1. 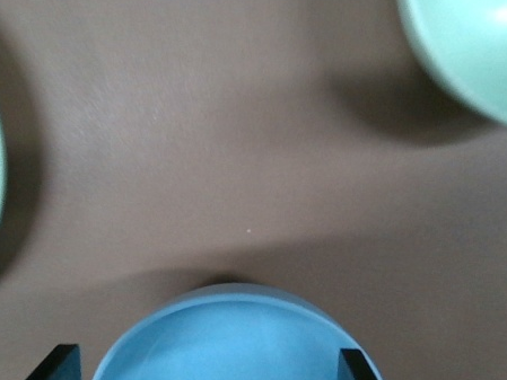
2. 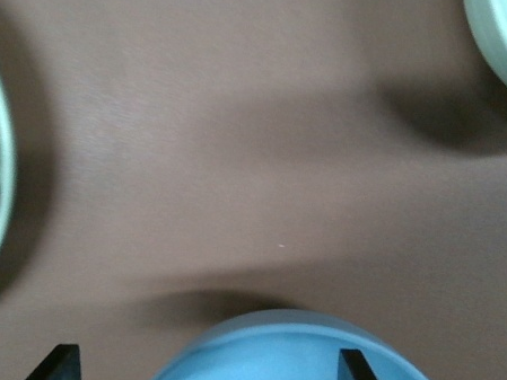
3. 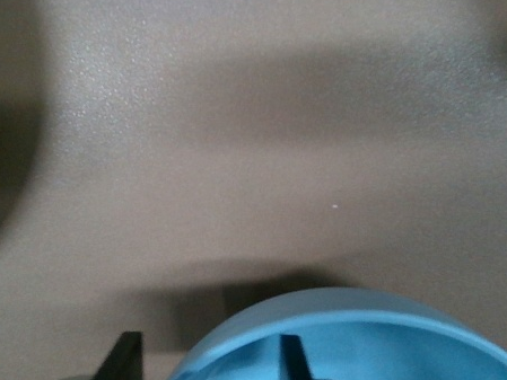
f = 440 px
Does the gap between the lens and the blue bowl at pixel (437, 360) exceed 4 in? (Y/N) Y
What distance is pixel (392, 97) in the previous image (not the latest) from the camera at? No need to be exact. roughly 8 in
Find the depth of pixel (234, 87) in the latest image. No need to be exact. roughly 6 in
